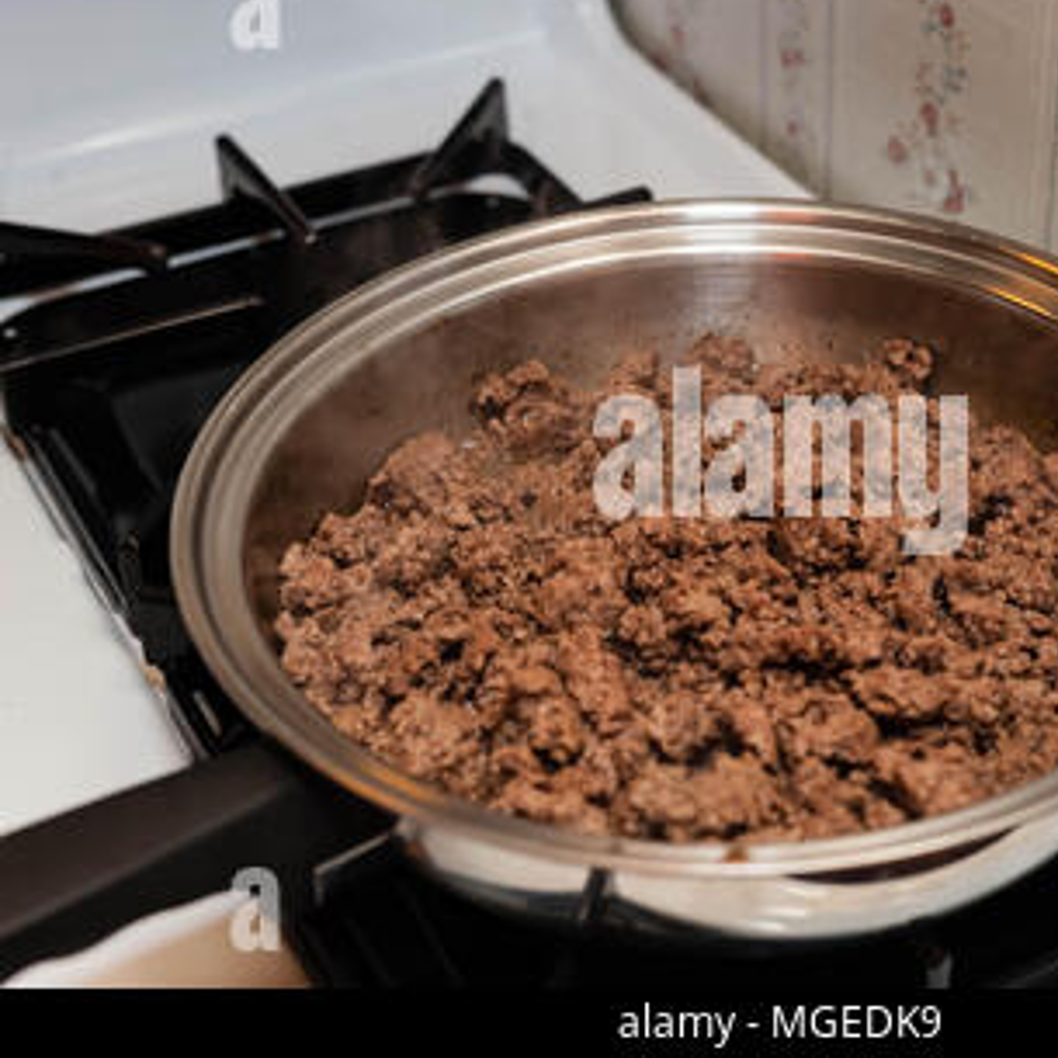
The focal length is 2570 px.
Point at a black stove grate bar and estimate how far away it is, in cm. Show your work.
Location: (261, 189)
Opposite edges: (216, 147), (313, 241)
Span in the image = √((313 - 216)² + (241 - 147)²) = 135 px
Real span ≈ 4.8 cm
Depth = focal length · real span / span in the image = 2570 · 4.8 / 135 = 91.4 cm
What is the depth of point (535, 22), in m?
1.06
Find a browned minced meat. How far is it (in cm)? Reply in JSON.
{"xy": [723, 626], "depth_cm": 71.2}
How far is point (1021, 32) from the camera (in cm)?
82.5
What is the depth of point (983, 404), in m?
0.79
